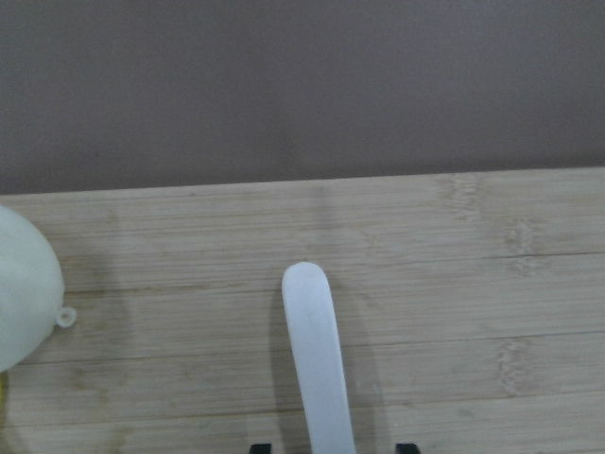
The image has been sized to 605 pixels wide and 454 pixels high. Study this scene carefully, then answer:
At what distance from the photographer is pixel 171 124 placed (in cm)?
17.7

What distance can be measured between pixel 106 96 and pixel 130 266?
70mm

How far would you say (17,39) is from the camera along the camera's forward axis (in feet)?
0.580

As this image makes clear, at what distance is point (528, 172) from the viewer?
0.559ft

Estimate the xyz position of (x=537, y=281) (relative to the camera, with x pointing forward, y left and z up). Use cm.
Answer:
(16.9, -9.0, -2.0)

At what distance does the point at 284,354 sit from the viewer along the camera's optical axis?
6.48 inches

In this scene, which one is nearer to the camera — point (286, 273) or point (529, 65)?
point (286, 273)

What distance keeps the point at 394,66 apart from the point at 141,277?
131 millimetres

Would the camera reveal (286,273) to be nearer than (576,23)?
Yes

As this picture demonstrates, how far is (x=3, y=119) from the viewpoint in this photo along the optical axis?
175 millimetres

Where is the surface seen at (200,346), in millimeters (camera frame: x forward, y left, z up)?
(164, 38, -44)

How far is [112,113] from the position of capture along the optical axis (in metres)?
0.176

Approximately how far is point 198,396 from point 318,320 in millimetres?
55

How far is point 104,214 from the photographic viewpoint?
16.5 centimetres

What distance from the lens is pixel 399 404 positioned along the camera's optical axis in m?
0.165

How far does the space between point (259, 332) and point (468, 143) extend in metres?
0.113

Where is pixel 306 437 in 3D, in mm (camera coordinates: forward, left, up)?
(163, -1, -77)

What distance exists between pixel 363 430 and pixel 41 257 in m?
0.129

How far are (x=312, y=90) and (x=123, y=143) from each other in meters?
0.079

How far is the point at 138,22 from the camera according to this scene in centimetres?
17.8
